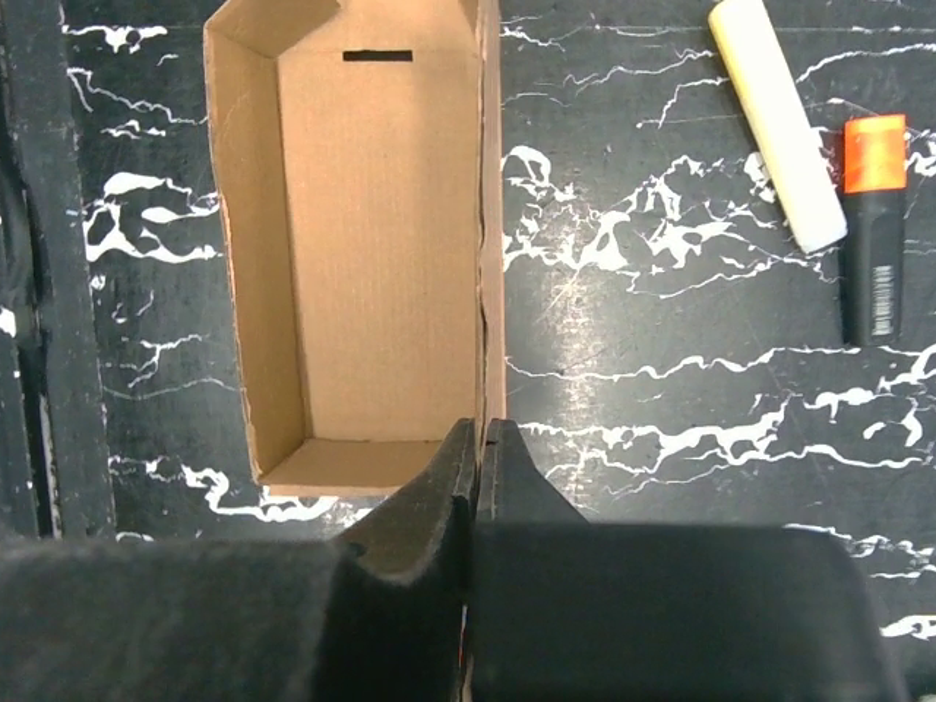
**Turn this picture through a full turn: is the orange-capped black marker at pixel 875,176 then on the left or right of it?**
right

**Which is safer from a crop that removes the bottom part of the photo, the yellow marker at pixel 742,29 or the orange-capped black marker at pixel 875,176?**
the yellow marker

